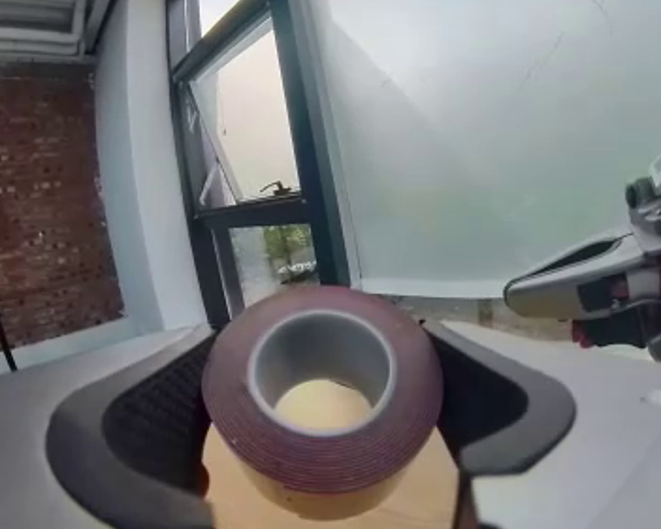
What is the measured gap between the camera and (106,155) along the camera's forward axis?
5.012ft

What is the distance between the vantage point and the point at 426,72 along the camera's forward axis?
611mm

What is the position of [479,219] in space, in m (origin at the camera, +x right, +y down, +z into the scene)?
(0.381, -0.101, 0.682)

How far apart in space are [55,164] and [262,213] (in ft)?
6.247

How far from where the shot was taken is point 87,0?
1.060 metres

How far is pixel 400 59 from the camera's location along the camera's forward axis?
63.4 cm

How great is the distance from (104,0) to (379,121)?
212.9 cm

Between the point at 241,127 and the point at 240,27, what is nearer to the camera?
the point at 240,27

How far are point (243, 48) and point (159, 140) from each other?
0.654 m

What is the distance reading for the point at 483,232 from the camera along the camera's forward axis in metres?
0.690

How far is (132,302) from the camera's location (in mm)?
1794

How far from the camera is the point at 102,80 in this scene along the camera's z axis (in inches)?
53.73

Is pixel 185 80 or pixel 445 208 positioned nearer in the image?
pixel 445 208

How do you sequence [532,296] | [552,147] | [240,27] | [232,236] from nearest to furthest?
[532,296]
[552,147]
[240,27]
[232,236]

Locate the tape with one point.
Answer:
(336,460)

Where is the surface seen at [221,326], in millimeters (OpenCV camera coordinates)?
(-612, 372, 1600)

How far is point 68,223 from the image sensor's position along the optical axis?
1673mm

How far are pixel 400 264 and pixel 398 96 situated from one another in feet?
1.625
